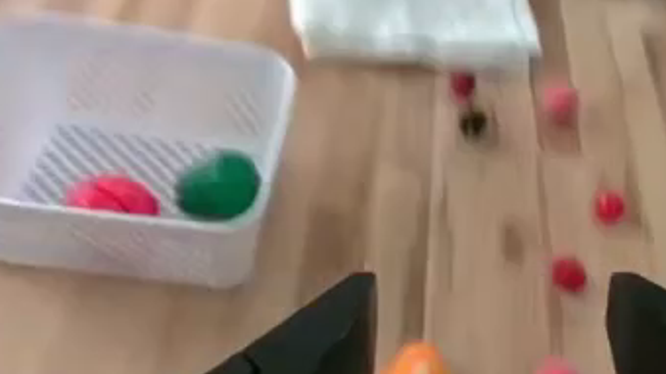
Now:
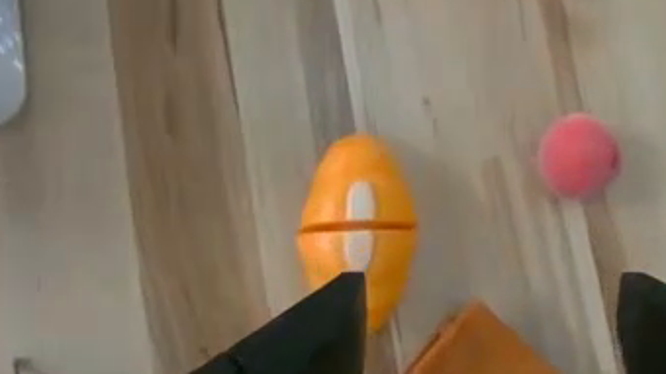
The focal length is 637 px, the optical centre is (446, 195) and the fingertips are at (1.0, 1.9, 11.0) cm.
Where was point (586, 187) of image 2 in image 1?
out of view
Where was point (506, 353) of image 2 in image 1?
out of view
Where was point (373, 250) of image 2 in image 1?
out of view
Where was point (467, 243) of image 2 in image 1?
out of view
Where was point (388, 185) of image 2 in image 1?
[439, 369]
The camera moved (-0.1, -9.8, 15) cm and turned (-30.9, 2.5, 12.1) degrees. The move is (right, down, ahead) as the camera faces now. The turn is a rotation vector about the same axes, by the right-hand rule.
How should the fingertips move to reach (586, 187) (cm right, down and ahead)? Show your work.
Match in image 1: out of view, so can't triangulate
Depth by eye ≈ 24.6 cm
Right of the camera = (x - centre x) · depth / focal length = (586 - 446) · 24.6 / 637 = 5.4 cm
Down from the camera = (y - centre y) · depth / focal length = (187 - 195) · 24.6 / 637 = -0.3 cm
From the fingertips = (right, down, depth) - fingertips = (5.4, -0.3, 24.6) - (1.0, 1.9, 11.0) = (4.4, -2.2, 13.6) cm
Between the fingers? no
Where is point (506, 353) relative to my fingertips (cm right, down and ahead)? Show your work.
Match in image 1: out of view, so can't triangulate
Depth by eye ≈ 23.7 cm
Right of the camera = (x - centre x) · depth / focal length = (506 - 446) · 23.7 / 637 = 2.2 cm
Down from the camera = (y - centre y) · depth / focal length = (353 - 195) · 23.7 / 637 = 5.9 cm
From the fingertips = (right, down, depth) - fingertips = (2.2, 5.9, 23.7) - (1.0, 1.9, 11.0) = (1.2, 4.0, 12.7) cm
Between the fingers? no
